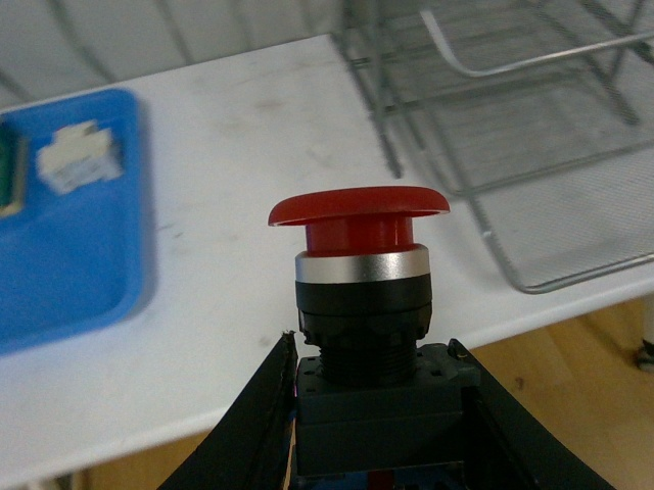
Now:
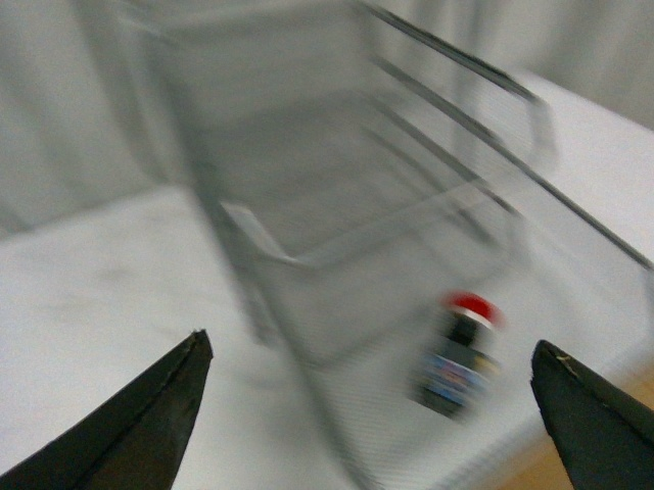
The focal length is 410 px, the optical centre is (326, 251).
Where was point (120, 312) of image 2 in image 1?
[275, 136]
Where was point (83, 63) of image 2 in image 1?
out of view
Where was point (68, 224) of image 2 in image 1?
[229, 60]
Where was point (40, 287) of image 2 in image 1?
[210, 108]
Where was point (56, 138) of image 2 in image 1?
out of view
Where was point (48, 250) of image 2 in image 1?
[214, 80]
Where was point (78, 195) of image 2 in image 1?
[239, 34]
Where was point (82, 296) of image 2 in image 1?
[244, 119]
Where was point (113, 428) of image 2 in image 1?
on the gripper
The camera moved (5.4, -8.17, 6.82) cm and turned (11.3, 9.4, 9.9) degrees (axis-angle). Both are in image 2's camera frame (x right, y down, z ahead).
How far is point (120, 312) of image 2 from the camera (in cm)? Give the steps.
Match in image 1: (275, 136)
Lens distortion: small
Without the rotation = (275, 136) rotated by (-11.3, -9.4, -9.9) degrees = (195, 233)
Disparity in y = 233 - 312 = -79 px
Pixels from centre = 233 - 251 = -18 px
Depth = (focal length * move down - pixels from centre * move ahead) / disparity = (410 * (-8.17) - (-18) * 6.82) / (-79) = (-3349.7 - (-122.76)) / (-79) = -3226.94 / (-79) = 40.8 cm
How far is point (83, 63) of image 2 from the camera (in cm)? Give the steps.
Match in image 1: out of view, so can't triangulate
Depth ~ 39.1 cm
